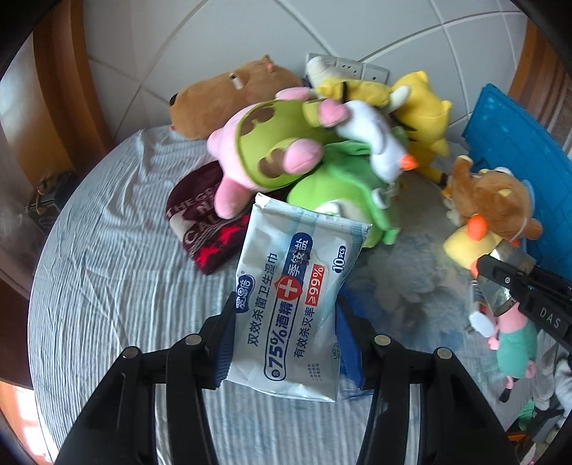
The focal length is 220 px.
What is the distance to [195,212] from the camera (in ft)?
0.941

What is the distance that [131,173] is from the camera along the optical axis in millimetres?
367

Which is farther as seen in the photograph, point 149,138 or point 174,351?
point 149,138

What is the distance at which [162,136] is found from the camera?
0.444 meters

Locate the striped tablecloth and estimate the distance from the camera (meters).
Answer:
(107, 286), 0.239 meters

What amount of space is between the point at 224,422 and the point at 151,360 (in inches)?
7.44

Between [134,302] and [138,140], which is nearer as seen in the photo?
[134,302]

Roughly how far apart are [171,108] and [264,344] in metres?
0.482

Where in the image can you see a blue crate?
(522,161)

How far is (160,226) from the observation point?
0.302 metres

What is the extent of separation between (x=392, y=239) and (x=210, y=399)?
0.299m

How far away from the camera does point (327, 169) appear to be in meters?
0.233

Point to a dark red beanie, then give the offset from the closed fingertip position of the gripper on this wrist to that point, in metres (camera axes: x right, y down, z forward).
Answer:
[204, 225], offset (-0.110, -0.057, 0.153)

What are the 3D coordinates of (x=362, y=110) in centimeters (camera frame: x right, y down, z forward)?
(9.3, -15.8, 21.9)

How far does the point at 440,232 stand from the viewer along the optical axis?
34.4 cm

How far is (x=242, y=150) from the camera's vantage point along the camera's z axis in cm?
24.7

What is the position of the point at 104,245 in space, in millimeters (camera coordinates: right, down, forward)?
(-302, 5, 274)

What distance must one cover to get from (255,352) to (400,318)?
0.786 feet

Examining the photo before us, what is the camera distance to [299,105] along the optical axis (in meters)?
0.239

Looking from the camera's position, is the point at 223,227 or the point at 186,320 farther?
the point at 223,227

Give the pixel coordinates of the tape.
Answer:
(508, 258)
